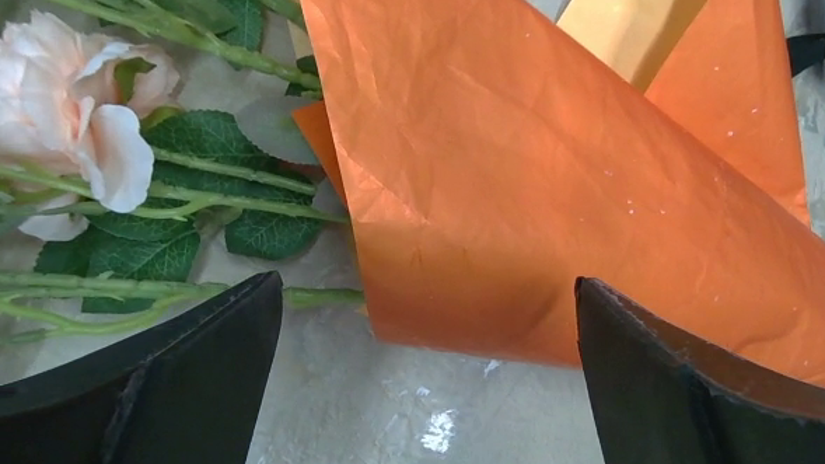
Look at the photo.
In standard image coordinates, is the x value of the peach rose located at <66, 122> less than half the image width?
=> Yes
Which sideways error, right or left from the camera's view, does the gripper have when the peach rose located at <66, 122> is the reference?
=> Right
